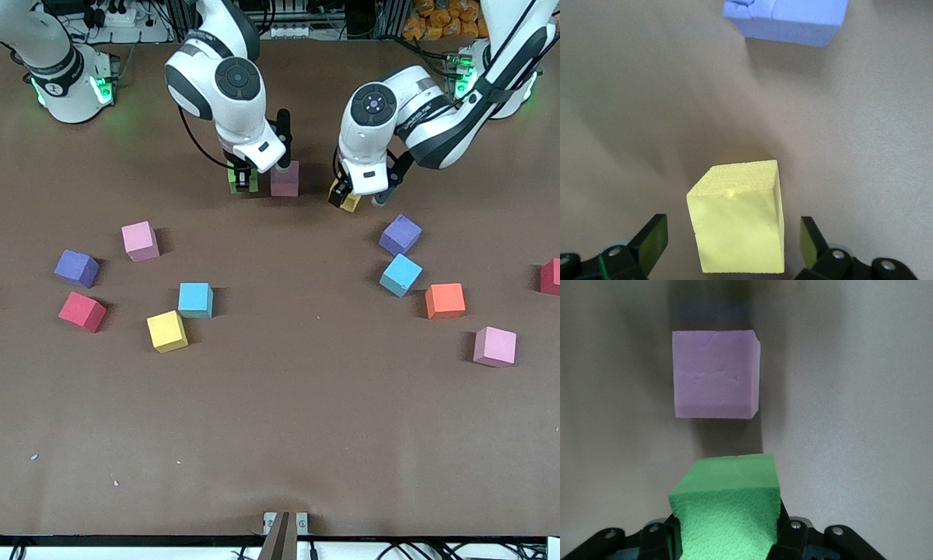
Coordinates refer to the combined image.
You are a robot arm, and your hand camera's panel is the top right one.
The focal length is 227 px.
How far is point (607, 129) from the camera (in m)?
0.212
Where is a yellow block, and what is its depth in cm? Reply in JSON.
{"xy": [738, 224], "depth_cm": 14.7}
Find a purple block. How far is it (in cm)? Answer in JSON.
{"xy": [786, 20], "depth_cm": 11.5}
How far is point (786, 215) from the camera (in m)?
0.204
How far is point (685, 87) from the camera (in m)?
0.191
